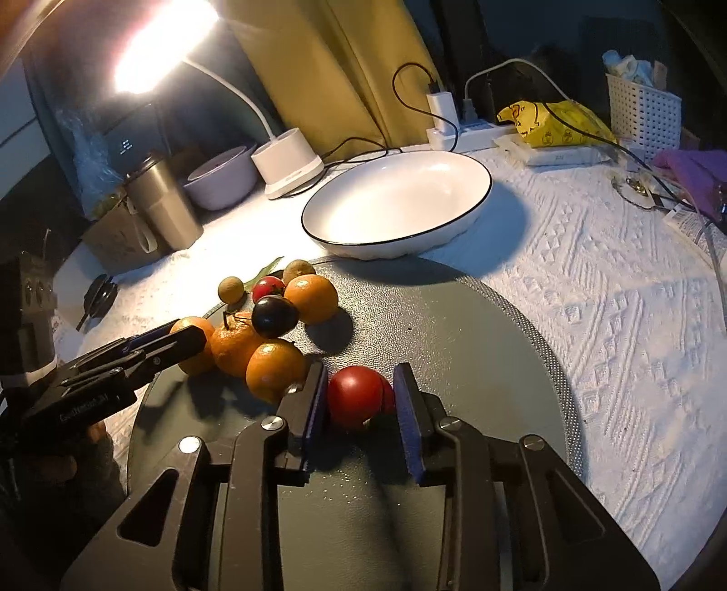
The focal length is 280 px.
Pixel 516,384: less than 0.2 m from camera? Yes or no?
Yes
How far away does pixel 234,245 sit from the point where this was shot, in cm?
32.8 cm
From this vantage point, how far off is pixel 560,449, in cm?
8.8 cm
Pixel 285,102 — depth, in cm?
36.0 cm
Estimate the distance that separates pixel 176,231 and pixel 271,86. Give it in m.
0.275 m
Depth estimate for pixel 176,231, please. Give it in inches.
14.1 in
